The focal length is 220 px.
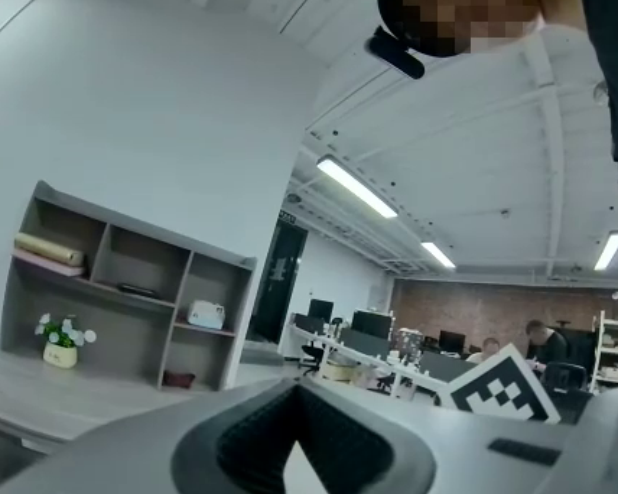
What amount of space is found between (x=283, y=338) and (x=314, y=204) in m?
2.43

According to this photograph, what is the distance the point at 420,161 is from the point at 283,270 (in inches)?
119.75

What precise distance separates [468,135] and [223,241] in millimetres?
2137

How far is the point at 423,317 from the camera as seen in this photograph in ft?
14.98

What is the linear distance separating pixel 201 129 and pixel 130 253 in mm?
620

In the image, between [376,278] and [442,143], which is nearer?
[442,143]

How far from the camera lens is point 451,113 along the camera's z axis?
1.50 meters

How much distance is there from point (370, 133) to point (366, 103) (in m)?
0.36

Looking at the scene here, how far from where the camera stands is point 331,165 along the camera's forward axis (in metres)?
1.94

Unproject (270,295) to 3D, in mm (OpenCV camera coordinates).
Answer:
(-771, 973, 4255)

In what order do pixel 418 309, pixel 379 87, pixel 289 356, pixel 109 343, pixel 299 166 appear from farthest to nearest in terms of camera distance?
1. pixel 418 309
2. pixel 289 356
3. pixel 299 166
4. pixel 379 87
5. pixel 109 343

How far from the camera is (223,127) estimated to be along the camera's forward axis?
3.070 feet

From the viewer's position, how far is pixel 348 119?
1900 mm

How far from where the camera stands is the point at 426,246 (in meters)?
3.25

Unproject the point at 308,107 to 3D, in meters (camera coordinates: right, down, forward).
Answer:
(0.005, -0.873, 1.269)

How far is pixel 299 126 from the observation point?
1214mm

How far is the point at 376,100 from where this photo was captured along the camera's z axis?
63.97 inches

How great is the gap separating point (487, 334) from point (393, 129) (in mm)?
4250

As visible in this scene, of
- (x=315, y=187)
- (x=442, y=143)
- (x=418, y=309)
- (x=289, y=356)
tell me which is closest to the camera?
(x=442, y=143)

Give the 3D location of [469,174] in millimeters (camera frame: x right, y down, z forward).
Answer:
(1703, -811, 2032)

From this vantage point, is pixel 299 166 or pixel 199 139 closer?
pixel 199 139

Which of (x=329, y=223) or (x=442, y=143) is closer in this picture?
(x=442, y=143)

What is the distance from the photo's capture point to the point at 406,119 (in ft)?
5.63
